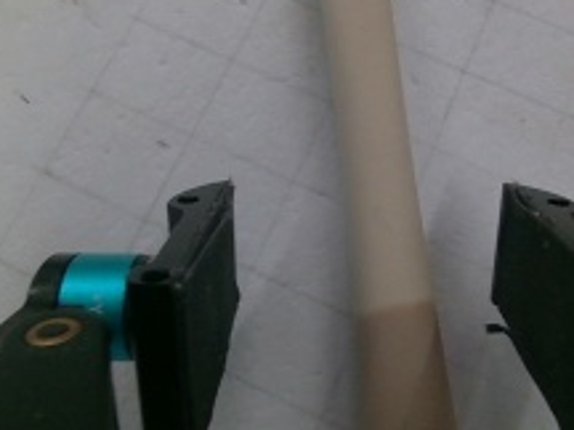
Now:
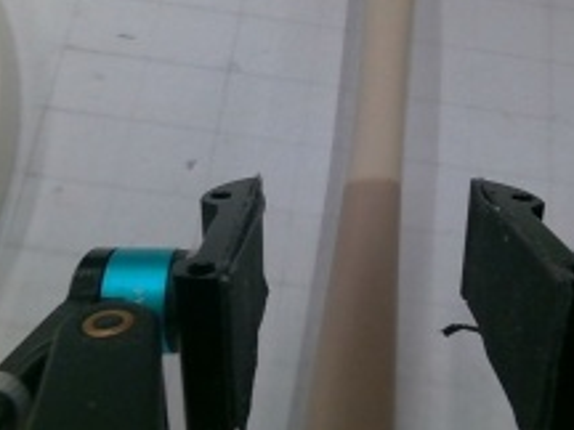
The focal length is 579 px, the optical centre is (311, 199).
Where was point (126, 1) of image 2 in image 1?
out of view
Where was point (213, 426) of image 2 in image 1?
on the gripper
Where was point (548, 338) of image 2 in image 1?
on the gripper
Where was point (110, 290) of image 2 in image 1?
on the gripper
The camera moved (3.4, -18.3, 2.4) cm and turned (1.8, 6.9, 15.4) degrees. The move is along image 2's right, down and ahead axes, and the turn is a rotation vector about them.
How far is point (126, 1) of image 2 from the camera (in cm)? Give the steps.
Match in image 1: out of view, so can't triangulate
Depth by eye ≈ 17.2 cm
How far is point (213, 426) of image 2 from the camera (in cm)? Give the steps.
Match in image 1: it moves with the camera, so can't triangulate
Depth by eye ≈ 7.7 cm
